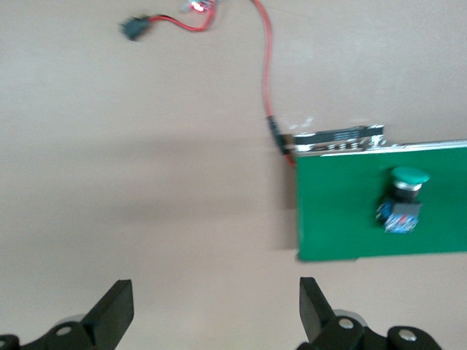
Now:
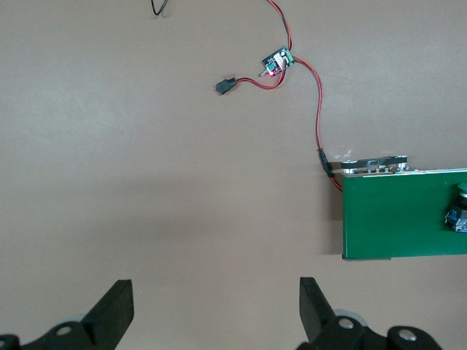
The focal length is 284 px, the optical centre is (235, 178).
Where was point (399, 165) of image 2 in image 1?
[372, 139]
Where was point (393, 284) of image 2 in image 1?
[362, 283]
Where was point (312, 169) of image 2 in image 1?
[260, 144]
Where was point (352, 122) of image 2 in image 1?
[312, 79]
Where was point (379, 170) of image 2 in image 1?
[344, 145]
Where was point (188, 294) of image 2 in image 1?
hidden
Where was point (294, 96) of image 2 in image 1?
[233, 42]
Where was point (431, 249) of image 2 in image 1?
[408, 247]
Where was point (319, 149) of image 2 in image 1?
[268, 116]
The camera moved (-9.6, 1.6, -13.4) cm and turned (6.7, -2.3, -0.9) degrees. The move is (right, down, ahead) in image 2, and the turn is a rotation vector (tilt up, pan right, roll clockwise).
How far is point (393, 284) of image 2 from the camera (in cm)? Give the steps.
In image 1: (362, 283)
Lens distortion: small
With the camera's turn undone = (362, 283) rotated by (-6.7, 2.3, 0.9) degrees = (381, 327)
Shift in y = 327 - 284 = 43 px
Pixels from centre = 327 - 178 = 149 px
Depth = (focal length * move down - pixels from centre * move ahead) / shift = (284 * 1.6 - 149 * (-13.4)) / 43 = (454.4 - (-1996.6)) / 43 = 2451 / 43 = 57.0 cm
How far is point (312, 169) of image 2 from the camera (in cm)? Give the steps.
In image 1: (260, 144)
Lens distortion: small
With the camera's turn undone = (260, 144) rotated by (-6.7, 2.3, 0.9) degrees = (272, 178)
Shift in x = 272 - 312 = -40 px
Pixels from centre = 272 - 235 = 37 px
Depth = (focal length * move right - pixels from centre * move ahead) / shift = (284 * (-9.6) - 37 * (-13.4)) / (-40) = (-2726.4 - (-495.8)) / (-40) = -2230.6 / (-40) = 55.8 cm
